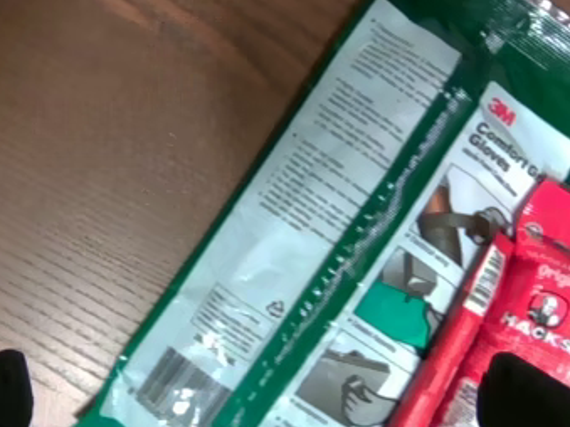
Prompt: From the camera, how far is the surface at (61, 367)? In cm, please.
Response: Estimated at 26.6 cm.

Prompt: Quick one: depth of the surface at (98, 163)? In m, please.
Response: About 0.261 m.

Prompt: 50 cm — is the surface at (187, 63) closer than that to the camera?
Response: yes

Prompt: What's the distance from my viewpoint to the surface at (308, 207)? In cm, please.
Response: Around 25.8 cm.

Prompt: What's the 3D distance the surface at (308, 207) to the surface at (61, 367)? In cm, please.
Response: They're about 14.5 cm apart.

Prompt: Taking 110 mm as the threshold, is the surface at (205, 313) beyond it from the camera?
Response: yes

